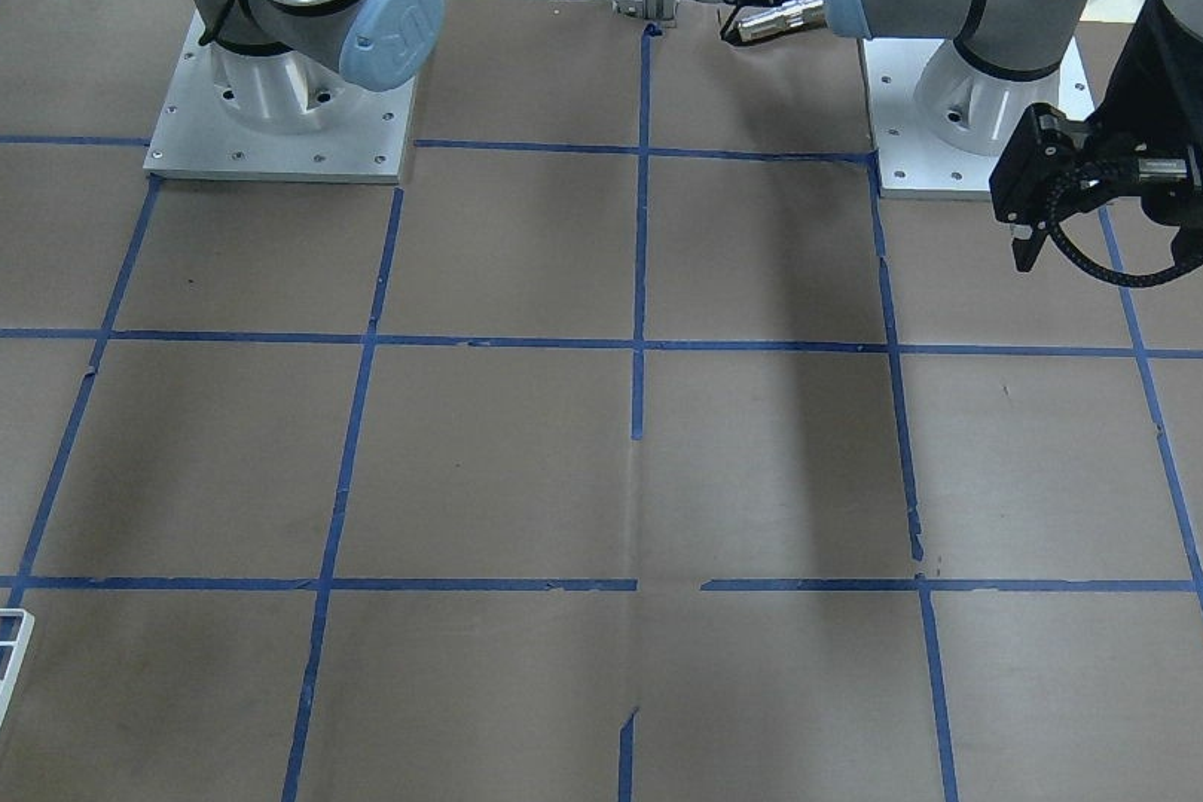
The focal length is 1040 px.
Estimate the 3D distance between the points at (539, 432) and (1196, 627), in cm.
58.3
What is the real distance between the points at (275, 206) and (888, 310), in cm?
61.7
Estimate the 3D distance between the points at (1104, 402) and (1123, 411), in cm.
1.9
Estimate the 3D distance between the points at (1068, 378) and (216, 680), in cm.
77.9
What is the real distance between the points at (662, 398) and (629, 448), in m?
0.061
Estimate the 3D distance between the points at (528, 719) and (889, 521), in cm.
34.2
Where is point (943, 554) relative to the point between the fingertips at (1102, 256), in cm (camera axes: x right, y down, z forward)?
-2.7, 20.3, 29.1
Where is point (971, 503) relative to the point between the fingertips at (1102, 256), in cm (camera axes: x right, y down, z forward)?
0.4, 16.2, 32.0
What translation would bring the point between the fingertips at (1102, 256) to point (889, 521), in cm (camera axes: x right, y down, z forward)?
-6.9, 17.7, 31.0
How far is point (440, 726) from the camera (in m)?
0.792
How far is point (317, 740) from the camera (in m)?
0.778
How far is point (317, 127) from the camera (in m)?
1.062
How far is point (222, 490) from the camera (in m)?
0.874
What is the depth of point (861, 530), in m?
0.886
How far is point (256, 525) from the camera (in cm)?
86.4
